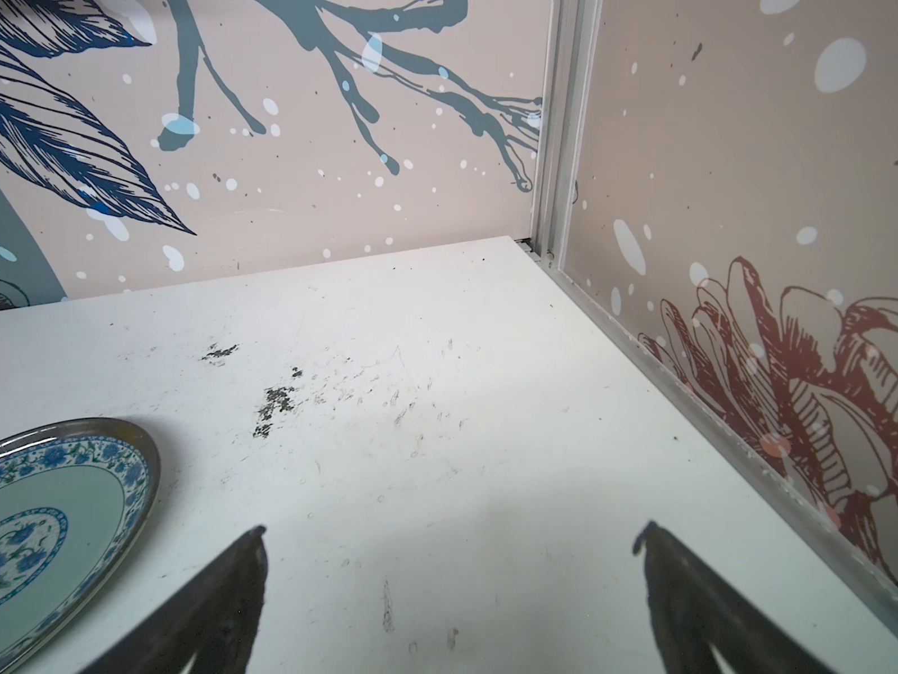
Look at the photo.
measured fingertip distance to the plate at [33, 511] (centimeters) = 27.4
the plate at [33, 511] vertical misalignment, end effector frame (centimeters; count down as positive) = 9.3
